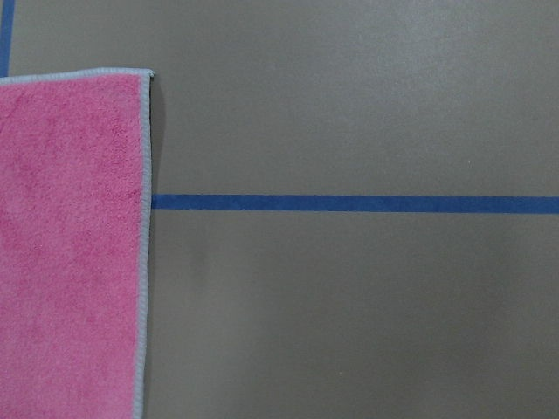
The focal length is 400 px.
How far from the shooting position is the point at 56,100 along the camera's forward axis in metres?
0.288

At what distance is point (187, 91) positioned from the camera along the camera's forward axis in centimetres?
27.4

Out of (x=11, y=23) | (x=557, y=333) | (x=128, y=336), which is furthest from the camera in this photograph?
(x=11, y=23)

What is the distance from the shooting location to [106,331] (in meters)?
0.259

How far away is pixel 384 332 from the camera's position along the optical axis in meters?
0.239

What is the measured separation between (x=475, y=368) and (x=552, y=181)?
11.7 centimetres

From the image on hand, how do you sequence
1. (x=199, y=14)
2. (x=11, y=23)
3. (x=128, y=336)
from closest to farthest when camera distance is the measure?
(x=128, y=336)
(x=199, y=14)
(x=11, y=23)

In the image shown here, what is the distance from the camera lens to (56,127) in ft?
0.935

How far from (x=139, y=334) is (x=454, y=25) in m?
0.278

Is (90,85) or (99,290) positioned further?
(90,85)

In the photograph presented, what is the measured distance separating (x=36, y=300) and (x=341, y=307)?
202 mm

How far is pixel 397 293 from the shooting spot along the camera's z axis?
240mm

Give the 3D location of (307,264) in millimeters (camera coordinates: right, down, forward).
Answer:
(17, 35, 250)

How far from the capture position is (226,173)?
264 mm

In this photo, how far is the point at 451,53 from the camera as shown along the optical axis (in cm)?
25.0

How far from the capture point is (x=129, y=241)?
0.265 m

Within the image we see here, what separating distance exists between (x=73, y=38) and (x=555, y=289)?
356 mm

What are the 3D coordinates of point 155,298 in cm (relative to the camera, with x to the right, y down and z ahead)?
(-8.1, 5.9, 26.1)

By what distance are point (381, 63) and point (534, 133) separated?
0.100 meters

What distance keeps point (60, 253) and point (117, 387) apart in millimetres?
96

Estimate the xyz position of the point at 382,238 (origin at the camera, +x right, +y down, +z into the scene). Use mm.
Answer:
(62, 19, 244)

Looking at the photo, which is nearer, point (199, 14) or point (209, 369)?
point (209, 369)

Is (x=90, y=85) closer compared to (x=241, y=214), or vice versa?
(x=241, y=214)
